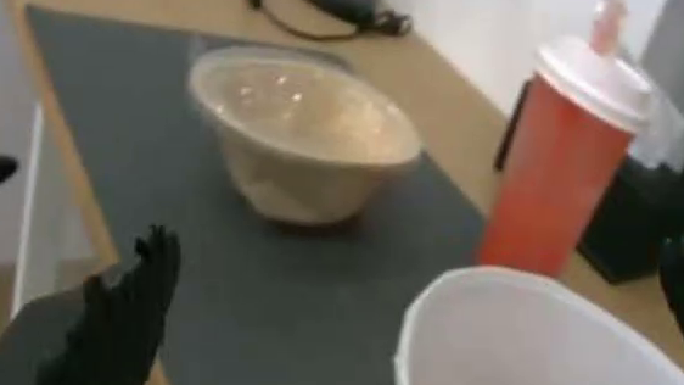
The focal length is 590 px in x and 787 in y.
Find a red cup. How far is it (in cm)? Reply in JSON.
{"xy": [588, 104], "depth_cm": 38.9}
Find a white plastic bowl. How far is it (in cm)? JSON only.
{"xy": [515, 366], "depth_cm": 40.0}
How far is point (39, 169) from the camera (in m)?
0.825
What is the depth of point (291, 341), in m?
0.429
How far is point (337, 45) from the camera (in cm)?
88.3
